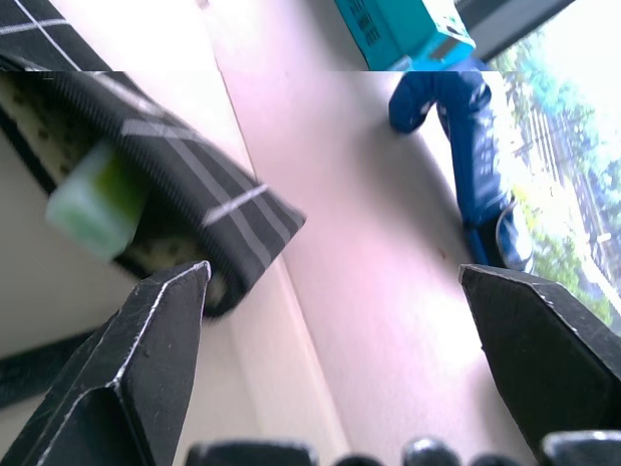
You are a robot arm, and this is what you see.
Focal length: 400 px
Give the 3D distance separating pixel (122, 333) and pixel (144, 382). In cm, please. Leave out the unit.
0.9

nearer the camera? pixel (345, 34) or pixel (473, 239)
pixel (473, 239)

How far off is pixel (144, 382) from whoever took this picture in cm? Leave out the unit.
6.2

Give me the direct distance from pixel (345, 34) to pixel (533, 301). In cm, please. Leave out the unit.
44.8

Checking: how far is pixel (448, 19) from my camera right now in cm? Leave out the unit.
43.1

